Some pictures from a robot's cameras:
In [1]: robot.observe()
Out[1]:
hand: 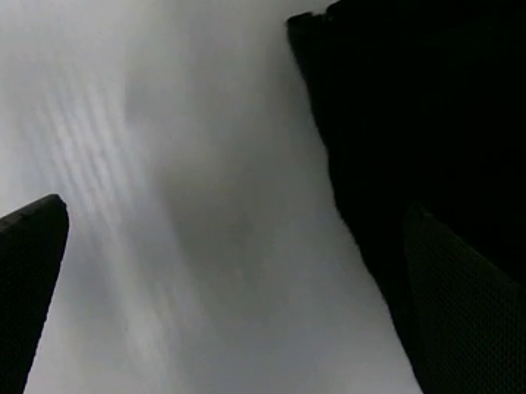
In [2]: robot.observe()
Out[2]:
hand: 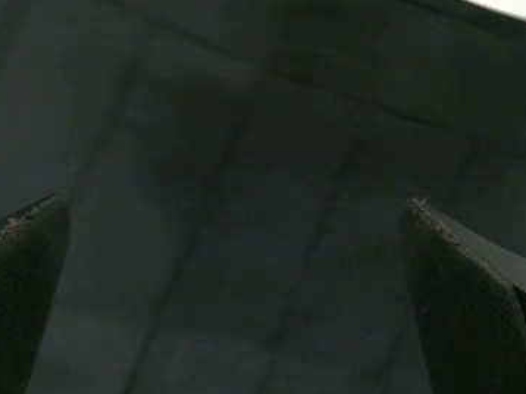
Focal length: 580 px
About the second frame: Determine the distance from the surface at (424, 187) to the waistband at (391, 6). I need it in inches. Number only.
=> 2.6
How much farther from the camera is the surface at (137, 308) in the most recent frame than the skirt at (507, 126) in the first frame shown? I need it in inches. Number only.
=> 2.4
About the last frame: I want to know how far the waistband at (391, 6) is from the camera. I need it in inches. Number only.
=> 7.6
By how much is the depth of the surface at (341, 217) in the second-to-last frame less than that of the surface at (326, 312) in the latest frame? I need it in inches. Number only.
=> 1.3
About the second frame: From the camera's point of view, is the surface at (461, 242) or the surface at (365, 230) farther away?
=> surface at (365, 230)
